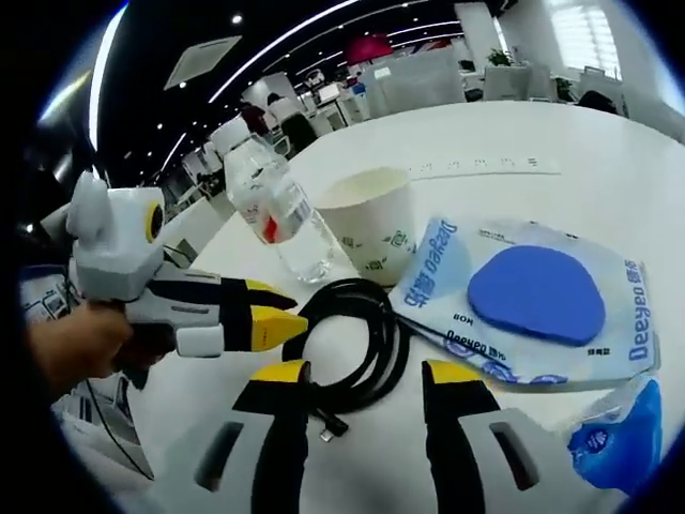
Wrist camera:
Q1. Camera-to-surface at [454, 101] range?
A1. 71.8 centimetres

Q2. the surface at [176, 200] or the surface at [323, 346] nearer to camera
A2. the surface at [323, 346]

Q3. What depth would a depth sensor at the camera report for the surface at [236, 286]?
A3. 15.5 centimetres

